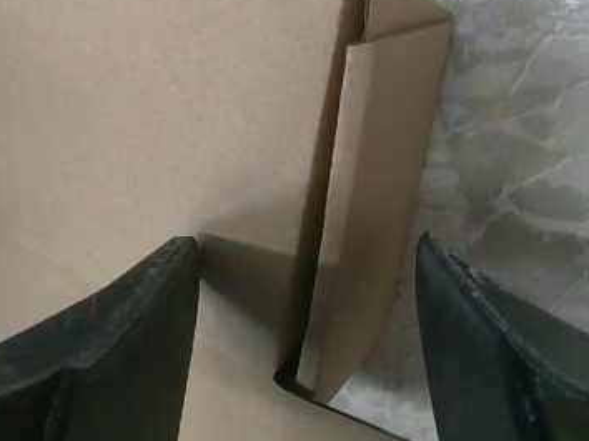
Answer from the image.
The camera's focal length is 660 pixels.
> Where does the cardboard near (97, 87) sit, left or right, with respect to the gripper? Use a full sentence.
Compared with the jaws, the cardboard is off to the left.
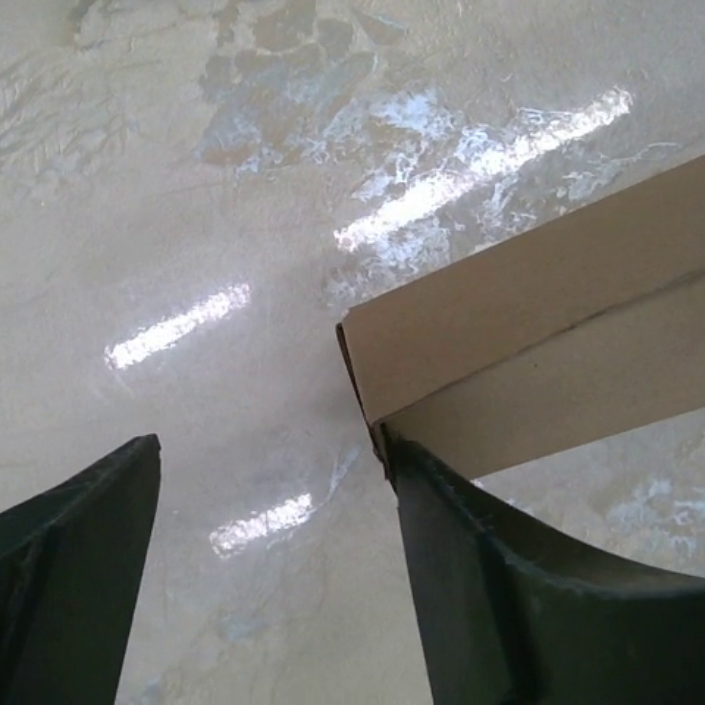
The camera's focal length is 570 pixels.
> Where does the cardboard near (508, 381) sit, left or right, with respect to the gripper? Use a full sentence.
Compared with the jaws, the cardboard is off to the right.
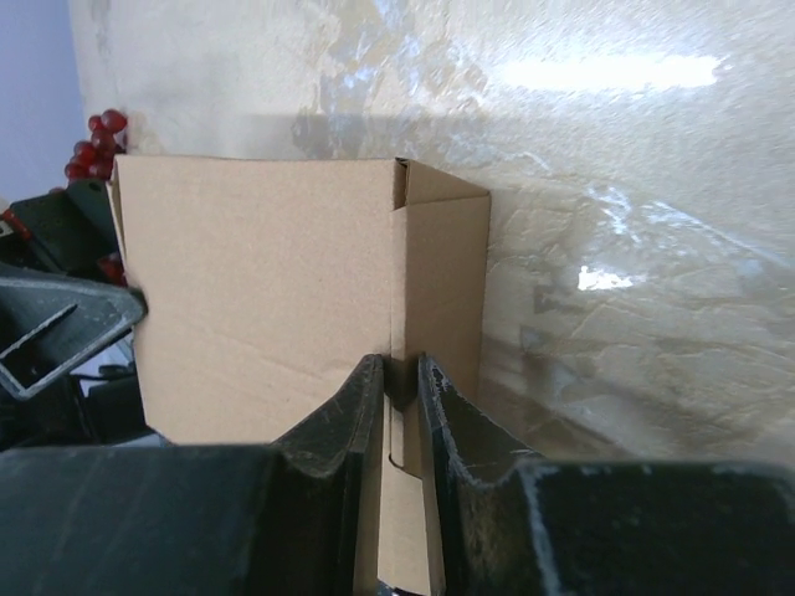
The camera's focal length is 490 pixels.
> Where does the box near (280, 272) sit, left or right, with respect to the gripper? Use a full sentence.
Compared with the jaws, the box is off to the left.
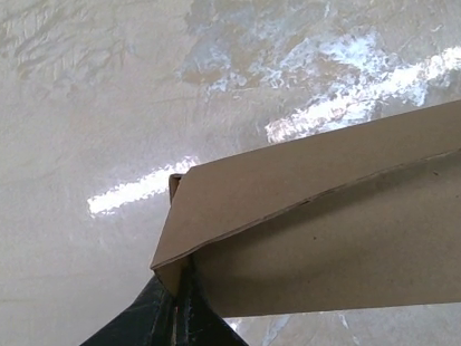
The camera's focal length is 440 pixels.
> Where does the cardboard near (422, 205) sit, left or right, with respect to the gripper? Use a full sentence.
Compared with the jaws, the cardboard is off to the right.
